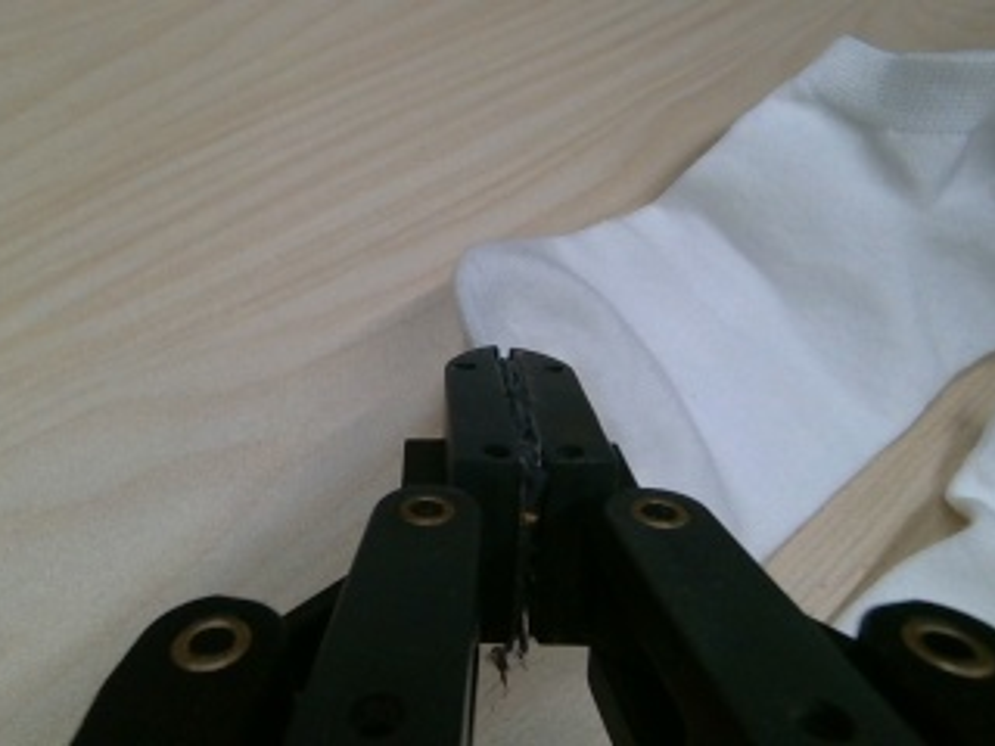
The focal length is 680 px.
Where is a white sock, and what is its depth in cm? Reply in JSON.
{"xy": [865, 244], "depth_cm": 16.8}
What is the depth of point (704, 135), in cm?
19.8
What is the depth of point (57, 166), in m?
0.161
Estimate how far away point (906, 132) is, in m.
0.164
